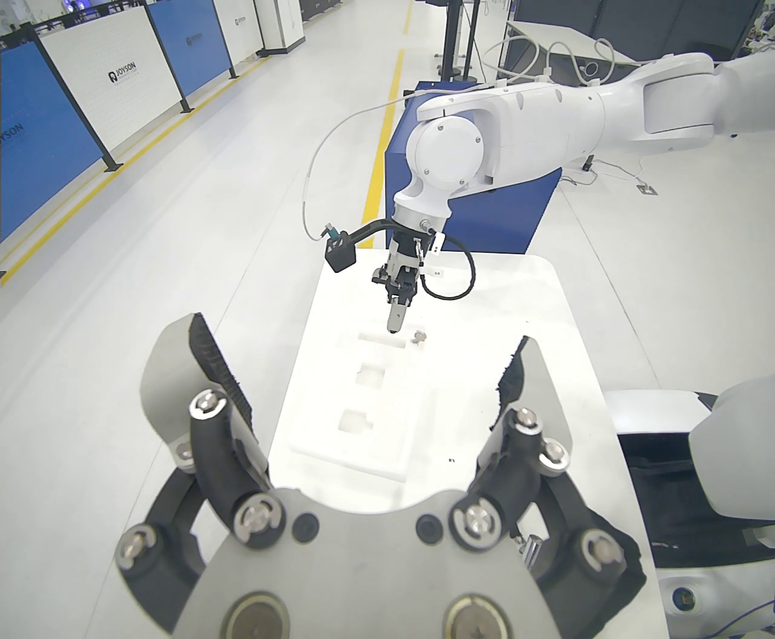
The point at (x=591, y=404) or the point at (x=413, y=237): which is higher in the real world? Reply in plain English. The point at (x=413, y=237) is higher.
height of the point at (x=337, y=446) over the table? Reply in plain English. Its height is 1.1 inches.
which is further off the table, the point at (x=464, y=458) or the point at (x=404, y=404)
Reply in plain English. The point at (x=404, y=404) is higher.
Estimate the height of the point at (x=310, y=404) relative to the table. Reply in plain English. It's 0.9 inches up.
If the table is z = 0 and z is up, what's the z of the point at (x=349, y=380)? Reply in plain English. It's 1.0 inches up.
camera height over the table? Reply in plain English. The camera is at 20.3 inches.
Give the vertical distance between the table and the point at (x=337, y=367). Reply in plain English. It's 0.9 inches up.
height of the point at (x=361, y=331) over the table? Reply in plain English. It's 1.0 inches up.
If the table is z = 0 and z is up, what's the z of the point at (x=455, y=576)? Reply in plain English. Its height is 17.4 inches.
